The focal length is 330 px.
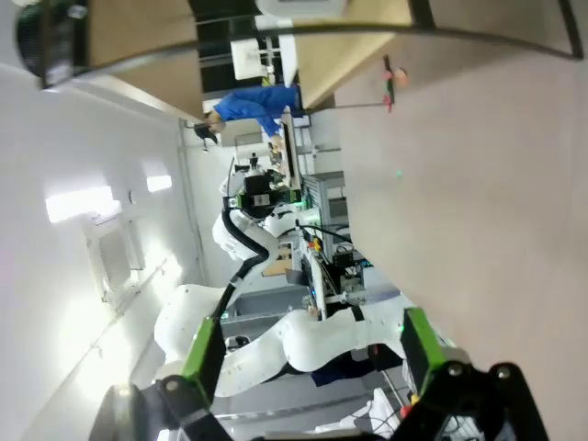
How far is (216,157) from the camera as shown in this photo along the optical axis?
578.1cm

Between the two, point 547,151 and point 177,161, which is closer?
point 547,151

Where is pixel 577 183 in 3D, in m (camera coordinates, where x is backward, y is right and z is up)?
(-0.198, 0.232, 0.036)

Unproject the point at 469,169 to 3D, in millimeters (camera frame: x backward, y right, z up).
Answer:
(-362, 213, 71)

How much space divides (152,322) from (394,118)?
356.8cm

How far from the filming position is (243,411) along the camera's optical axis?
11.523ft

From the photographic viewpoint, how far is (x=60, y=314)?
184.7 centimetres

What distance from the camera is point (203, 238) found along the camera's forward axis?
5.998 m

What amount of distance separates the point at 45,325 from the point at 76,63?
2279mm

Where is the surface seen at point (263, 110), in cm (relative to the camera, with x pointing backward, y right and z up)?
(-231.5, -22.9, 85.6)

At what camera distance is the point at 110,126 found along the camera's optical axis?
3024 millimetres

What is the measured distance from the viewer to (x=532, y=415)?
0.068 meters

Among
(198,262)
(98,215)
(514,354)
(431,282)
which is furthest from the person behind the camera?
(198,262)

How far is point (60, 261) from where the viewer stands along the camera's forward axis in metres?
1.976

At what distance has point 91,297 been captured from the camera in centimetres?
231.3

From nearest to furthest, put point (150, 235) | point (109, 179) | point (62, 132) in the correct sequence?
1. point (62, 132)
2. point (109, 179)
3. point (150, 235)

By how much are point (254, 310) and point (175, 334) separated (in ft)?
17.239

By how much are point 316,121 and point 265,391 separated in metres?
3.426

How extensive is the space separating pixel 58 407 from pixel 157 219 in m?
2.934

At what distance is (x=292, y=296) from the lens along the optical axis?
5982 mm

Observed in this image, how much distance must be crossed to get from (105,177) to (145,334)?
1671mm

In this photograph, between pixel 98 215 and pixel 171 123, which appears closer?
pixel 98 215

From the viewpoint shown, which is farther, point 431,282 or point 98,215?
point 98,215
